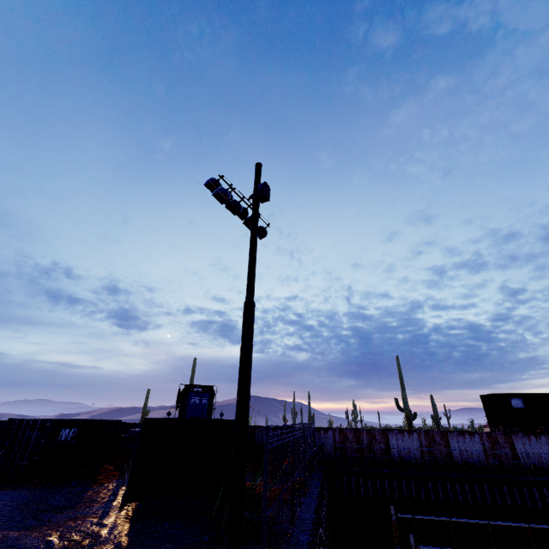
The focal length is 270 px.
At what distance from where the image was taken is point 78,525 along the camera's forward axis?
7734 millimetres

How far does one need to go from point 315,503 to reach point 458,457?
46.3 feet

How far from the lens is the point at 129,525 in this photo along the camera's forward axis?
26.1 ft

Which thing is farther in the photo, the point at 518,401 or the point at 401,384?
the point at 401,384

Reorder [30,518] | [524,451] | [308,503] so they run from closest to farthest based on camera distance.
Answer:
[30,518] < [308,503] < [524,451]

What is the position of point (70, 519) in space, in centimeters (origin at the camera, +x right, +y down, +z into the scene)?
(-635, 764, 856)

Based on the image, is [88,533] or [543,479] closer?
[88,533]

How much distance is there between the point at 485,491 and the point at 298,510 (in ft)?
45.4

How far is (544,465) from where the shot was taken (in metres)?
17.8

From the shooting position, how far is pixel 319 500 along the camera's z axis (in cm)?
1088

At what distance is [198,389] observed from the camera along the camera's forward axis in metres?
14.4

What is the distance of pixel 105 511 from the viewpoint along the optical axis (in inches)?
354

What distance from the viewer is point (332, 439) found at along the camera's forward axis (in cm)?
2061

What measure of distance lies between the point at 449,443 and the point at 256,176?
72.4 feet

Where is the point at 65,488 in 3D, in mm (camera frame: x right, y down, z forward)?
(-9000, 9222, 11828)

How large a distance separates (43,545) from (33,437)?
9.87 metres

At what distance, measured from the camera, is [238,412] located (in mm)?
6508

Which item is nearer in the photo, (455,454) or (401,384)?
(455,454)

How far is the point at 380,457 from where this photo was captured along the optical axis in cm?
1958

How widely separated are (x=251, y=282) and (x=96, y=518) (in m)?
8.54

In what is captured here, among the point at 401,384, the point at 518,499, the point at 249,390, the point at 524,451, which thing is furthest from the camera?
the point at 401,384

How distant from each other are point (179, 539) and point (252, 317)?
19.5 feet

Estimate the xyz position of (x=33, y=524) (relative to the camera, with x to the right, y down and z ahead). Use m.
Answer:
(-7.16, 7.42, 8.14)
